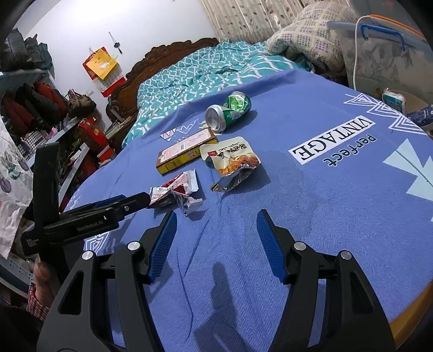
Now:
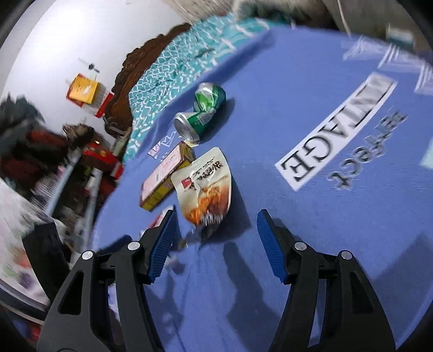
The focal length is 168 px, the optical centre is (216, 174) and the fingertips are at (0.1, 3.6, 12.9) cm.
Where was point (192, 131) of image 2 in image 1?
[222, 121]
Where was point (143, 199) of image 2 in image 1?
[162, 162]
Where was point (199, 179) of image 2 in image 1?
[227, 151]
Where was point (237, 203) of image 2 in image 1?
[259, 168]
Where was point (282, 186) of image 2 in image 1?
[293, 161]
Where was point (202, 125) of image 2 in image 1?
[231, 120]
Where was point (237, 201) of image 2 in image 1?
[259, 167]
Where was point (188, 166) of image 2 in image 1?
[215, 143]
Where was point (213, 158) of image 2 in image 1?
[238, 142]
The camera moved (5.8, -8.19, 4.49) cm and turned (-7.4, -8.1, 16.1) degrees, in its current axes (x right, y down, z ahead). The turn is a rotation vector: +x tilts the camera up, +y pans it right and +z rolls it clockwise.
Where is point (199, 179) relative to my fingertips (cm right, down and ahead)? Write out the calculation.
Match in image 1: (227, 151)
Lens distortion: small
Corrected for the turn = (227, 151) rotated by (7.4, 8.1, -16.1) degrees = (241, 122)
Disparity in y = 122 - 179 = -57 px
Pixels from centre = 122 - 174 = -52 px
Depth = (focal length × move down - pixels from centre × move ahead) / disparity = (168 × (-8.19) - (-52) × 4.49) / (-57) = (-1375.92 - (-233.48)) / (-57) = -1142.44 / (-57) = 20.0 cm
Right of the camera = (x - centre x) × depth / focal length = (199 - 216) × 20.0 / 168 = -2.0 cm
Down from the camera = (y - centre y) × depth / focal length = (179 - 174) × 20.0 / 168 = 0.6 cm
Offset = (right, down, depth) - fingertips = (-2.0, 0.6, 20.0) - (0.1, 3.6, 12.9) = (-2.1, -3.0, 7.1) cm
Is that point where the fingertips would close? no
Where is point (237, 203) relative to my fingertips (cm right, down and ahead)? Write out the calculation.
Match in image 1: (259, 168)
Lens distortion: small
Corrected for the turn = (259, 168) rotated by (7.4, 8.1, -16.1) degrees = (279, 129)
Disparity in y = 129 - 203 = -74 px
Pixels from centre = 129 - 174 = -45 px
Depth = (focal length × move down - pixels from centre × move ahead) / disparity = (168 × (-8.19) - (-45) × 4.49) / (-74) = (-1375.92 - (-202.05)) / (-74) = -1173.87 / (-74) = 15.9 cm
Right of the camera = (x - centre x) × depth / focal length = (237 - 216) × 15.9 / 168 = 2.0 cm
Down from the camera = (y - centre y) × depth / focal length = (203 - 174) × 15.9 / 168 = 2.7 cm
Offset = (right, down, depth) - fingertips = (2.0, 2.7, 15.9) - (0.1, 3.6, 12.9) = (1.9, -0.9, 3.0) cm
Is that point where the fingertips would close? no
